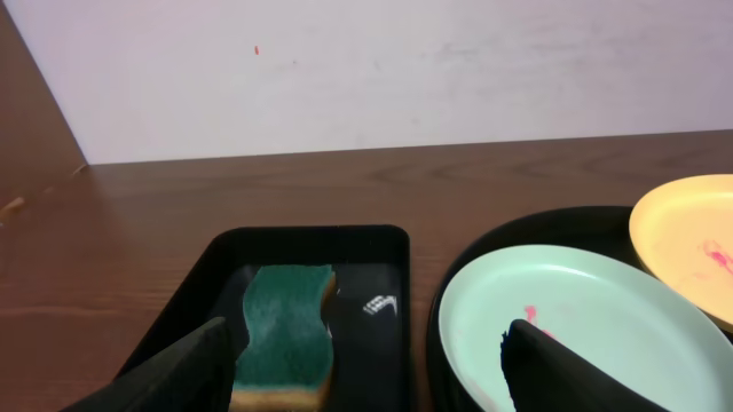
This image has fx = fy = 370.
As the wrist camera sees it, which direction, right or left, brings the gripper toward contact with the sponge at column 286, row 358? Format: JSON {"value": "left"}
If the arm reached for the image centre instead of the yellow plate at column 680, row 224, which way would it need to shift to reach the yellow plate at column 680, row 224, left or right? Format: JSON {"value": "right"}
